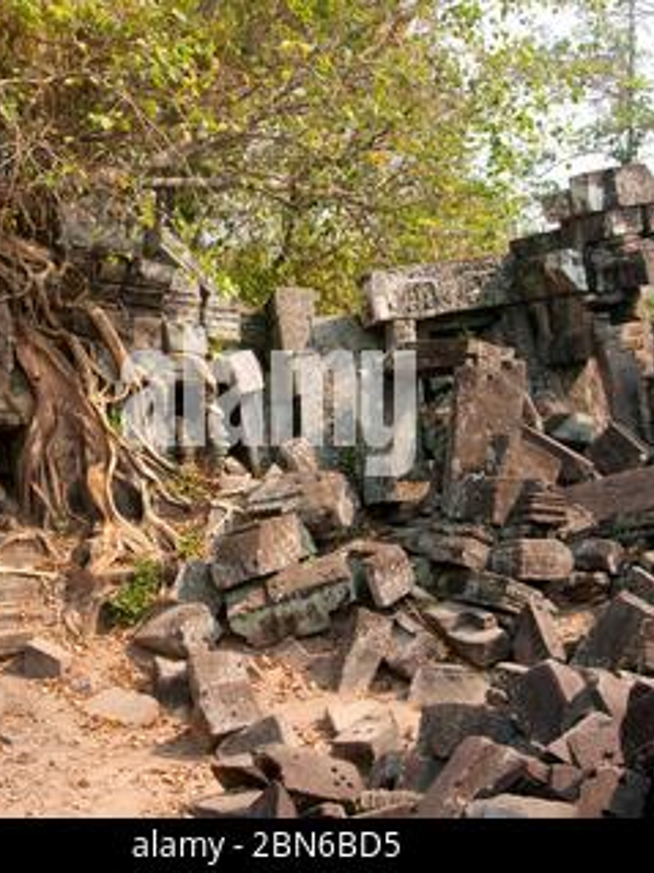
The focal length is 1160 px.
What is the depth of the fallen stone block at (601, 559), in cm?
697.3
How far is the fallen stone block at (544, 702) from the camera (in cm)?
468.6
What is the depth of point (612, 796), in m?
3.629
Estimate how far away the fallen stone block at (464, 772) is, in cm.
402.0
